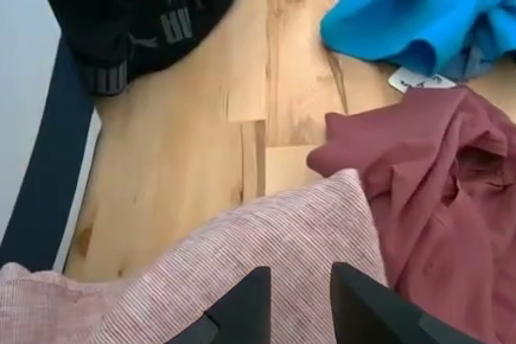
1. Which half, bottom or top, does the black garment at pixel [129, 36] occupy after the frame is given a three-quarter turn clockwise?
Bottom
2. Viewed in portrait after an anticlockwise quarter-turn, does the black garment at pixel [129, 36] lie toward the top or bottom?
Bottom
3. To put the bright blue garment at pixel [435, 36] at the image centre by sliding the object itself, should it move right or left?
Left
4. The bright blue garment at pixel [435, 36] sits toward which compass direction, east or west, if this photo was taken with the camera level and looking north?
East
